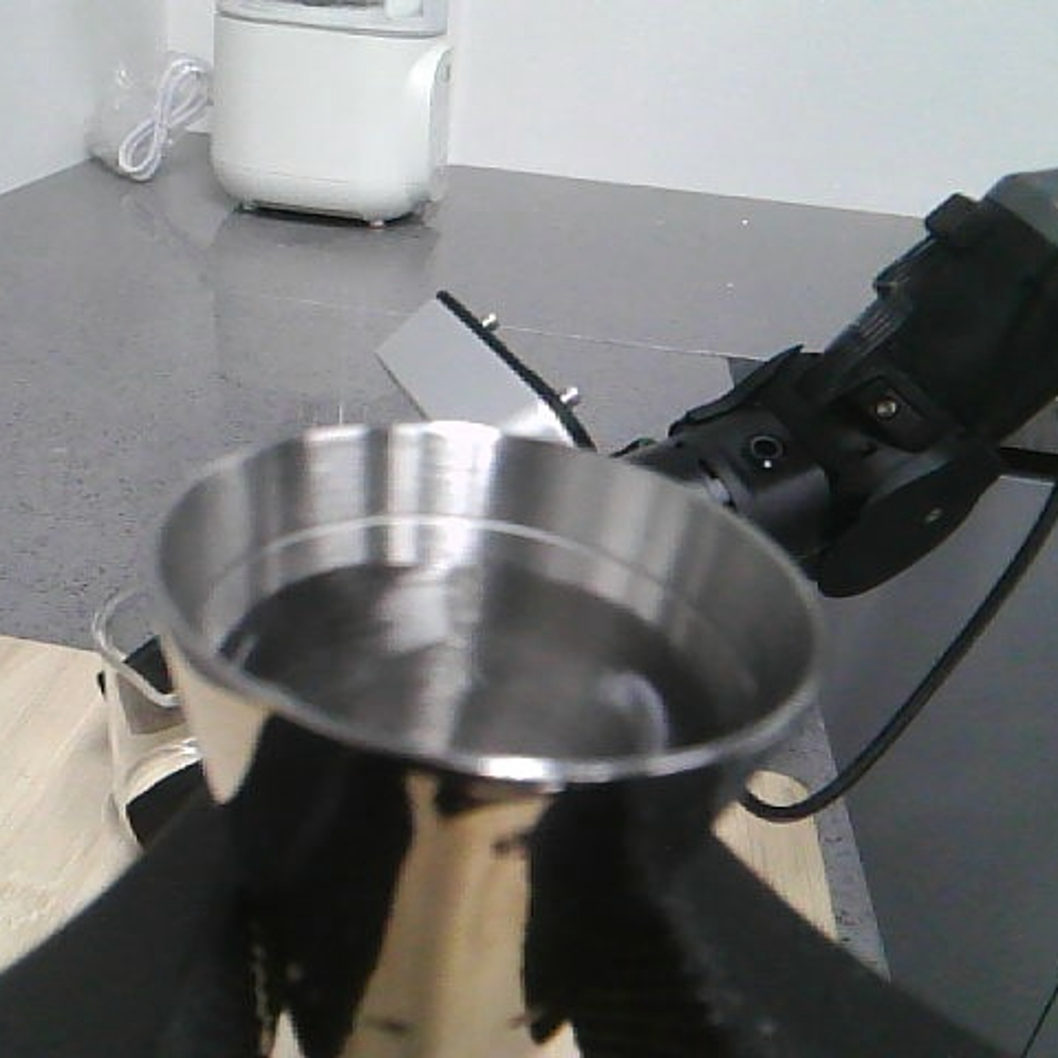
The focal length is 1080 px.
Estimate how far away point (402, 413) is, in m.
0.626
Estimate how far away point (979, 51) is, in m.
1.189
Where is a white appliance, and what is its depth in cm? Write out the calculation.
Position in the image: (331, 89)
Endpoints: (212, 111), (448, 111)
Apparent size = 448 - 212 = 236 px
Physical size: about 20.9 cm
Distance = focal length * physical size / apparent size = 1080 * 20.9 / 236 = 95.6 cm
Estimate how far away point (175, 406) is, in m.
0.601
